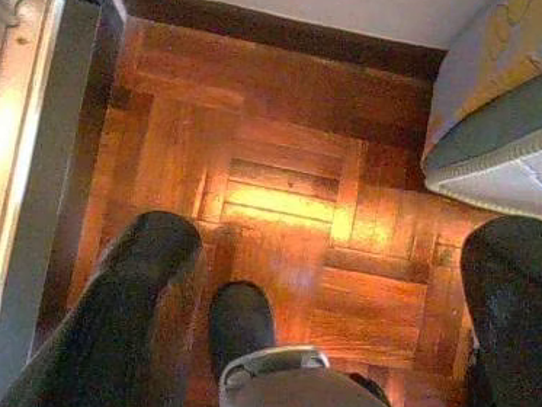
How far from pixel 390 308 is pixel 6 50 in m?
0.469

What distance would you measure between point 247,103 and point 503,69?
0.326 m

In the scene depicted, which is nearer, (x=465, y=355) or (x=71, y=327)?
(x=71, y=327)

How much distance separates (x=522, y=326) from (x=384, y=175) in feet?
1.962

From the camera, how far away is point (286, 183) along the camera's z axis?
66.2cm

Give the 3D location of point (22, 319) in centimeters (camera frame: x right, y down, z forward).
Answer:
(-22.2, 10.4, 53.1)

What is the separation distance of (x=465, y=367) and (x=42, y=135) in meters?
0.512

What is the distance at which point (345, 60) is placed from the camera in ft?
2.175

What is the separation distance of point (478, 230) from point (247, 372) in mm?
234

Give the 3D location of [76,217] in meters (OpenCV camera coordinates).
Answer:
(-0.198, 0.015, 0.607)

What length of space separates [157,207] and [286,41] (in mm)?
230

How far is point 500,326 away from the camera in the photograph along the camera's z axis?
3.49 inches

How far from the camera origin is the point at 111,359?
6.5cm

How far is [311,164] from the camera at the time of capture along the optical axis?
2.181ft

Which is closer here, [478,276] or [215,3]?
[478,276]

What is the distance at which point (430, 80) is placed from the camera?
668 mm

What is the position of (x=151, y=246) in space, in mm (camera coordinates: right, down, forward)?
(-18, 7, 88)

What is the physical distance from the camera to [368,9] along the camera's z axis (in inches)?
21.11

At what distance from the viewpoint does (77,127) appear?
0.560m

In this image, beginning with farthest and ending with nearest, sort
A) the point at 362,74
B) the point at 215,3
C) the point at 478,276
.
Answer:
the point at 362,74
the point at 215,3
the point at 478,276

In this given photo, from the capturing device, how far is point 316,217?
0.662 metres

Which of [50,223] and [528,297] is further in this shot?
[50,223]

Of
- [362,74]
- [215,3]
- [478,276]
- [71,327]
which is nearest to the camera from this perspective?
[71,327]
